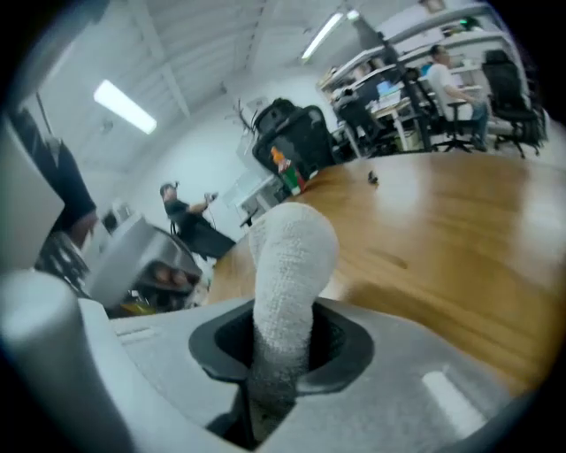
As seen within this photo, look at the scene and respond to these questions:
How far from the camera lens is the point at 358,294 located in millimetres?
124

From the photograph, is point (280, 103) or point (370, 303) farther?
point (280, 103)

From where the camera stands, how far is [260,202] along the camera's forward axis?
1.705m

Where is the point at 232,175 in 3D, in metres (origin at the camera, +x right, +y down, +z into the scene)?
(-0.994, -0.985, 2.328)

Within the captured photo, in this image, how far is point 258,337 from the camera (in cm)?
7.1

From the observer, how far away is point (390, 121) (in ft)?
4.655

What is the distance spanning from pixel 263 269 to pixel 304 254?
0.025m

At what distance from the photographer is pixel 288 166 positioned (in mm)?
436

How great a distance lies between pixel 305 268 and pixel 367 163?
426mm

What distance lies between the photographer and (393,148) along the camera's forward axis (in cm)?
161.0

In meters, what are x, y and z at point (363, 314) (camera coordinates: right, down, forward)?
(0.053, 0.058, 0.073)

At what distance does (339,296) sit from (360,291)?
2.5cm

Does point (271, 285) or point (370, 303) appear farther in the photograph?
point (370, 303)

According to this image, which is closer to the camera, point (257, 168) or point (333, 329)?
point (333, 329)

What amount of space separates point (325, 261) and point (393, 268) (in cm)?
10.3

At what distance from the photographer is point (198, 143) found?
2003mm

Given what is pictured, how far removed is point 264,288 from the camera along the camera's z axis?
7.2cm
